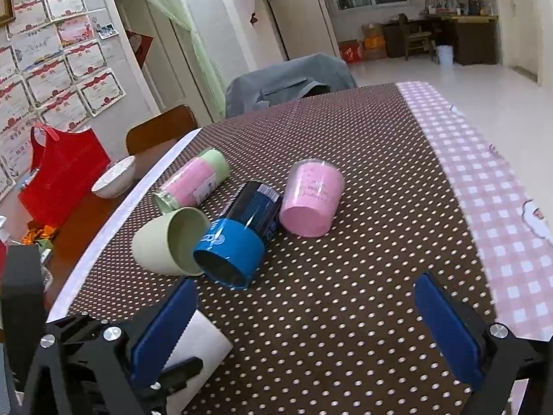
Query: Is the pink cup @ (315, 182) the wrong answer to 'which is more to the left in this image, the pink cup @ (315, 182) or the beige cup @ (163, 247)?'
Result: Yes
Query: In 'from the camera, the beige cup @ (163, 247) is on the ___ of the pink cup @ (315, 182)', which option is incorrect, left or right?
Result: Right
